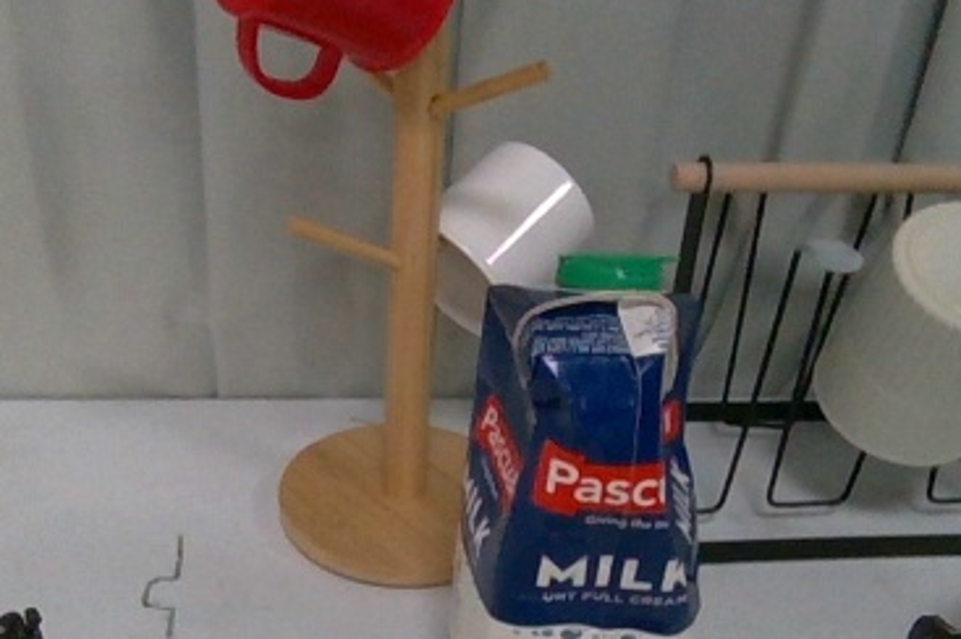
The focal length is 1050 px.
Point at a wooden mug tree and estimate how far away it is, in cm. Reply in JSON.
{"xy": [373, 493], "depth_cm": 52.4}
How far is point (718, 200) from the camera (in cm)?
51.5
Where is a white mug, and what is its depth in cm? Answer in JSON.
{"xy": [519, 210], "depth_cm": 46.1}
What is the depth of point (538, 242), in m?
0.463
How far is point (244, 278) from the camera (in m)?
0.553
